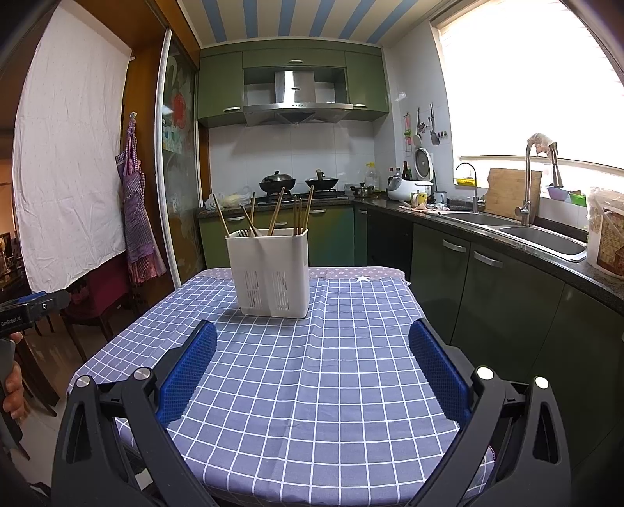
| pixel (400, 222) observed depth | 1218 millimetres |
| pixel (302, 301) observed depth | 423 millimetres |
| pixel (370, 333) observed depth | 378 millimetres |
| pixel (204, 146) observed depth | 1989 millimetres |
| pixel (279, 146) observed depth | 2203 millimetres |
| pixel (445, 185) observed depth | 1474 millimetres |
